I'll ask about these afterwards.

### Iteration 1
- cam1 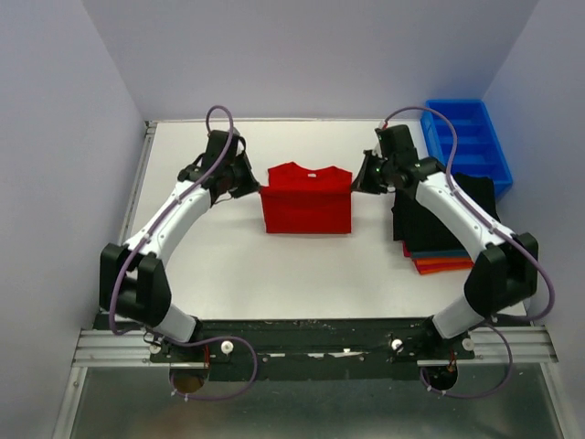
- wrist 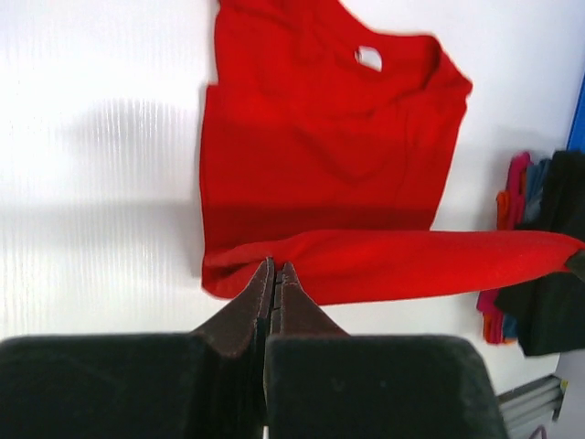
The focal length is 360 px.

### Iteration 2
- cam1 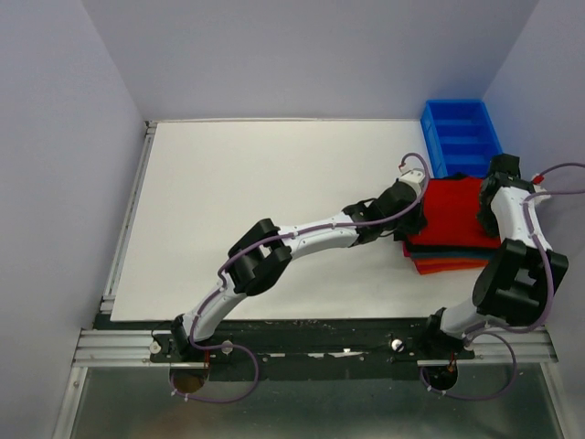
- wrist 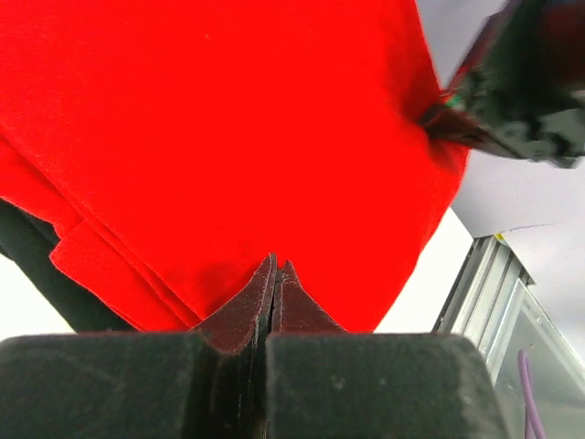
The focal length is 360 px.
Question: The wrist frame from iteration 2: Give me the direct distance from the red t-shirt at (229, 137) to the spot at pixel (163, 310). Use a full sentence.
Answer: The estimated distance from the spot at pixel (163, 310) to the red t-shirt at (229, 137) is 0.086m.

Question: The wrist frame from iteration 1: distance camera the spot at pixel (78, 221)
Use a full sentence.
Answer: Relative to the camera, the spot at pixel (78, 221) sits at a depth of 0.253m.

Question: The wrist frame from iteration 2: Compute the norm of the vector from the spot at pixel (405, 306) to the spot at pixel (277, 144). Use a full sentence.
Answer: The segment joining the spot at pixel (405, 306) and the spot at pixel (277, 144) has a length of 0.239m.

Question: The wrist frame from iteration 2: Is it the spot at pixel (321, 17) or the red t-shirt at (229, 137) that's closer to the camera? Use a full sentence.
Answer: In the comparison between the spot at pixel (321, 17) and the red t-shirt at (229, 137), the closer to the camera is the red t-shirt at (229, 137).

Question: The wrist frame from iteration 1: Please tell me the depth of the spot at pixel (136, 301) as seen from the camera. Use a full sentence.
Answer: From the lens, the spot at pixel (136, 301) is about 0.284m away.

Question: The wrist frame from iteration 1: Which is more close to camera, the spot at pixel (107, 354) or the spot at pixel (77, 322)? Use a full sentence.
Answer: Comparing the spot at pixel (107, 354) with the spot at pixel (77, 322), the nearer to the camera is the spot at pixel (107, 354).

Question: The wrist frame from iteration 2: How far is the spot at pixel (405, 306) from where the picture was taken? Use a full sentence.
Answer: The distance between the lens and the spot at pixel (405, 306) is 0.352m.

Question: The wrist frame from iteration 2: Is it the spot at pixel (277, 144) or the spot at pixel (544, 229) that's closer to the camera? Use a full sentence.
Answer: Of the spot at pixel (277, 144) and the spot at pixel (544, 229), nearest the camera position is the spot at pixel (277, 144).

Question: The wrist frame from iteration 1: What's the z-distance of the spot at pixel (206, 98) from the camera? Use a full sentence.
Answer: The spot at pixel (206, 98) sits 0.272m from the camera.

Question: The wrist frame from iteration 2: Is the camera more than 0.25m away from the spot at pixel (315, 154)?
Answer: no

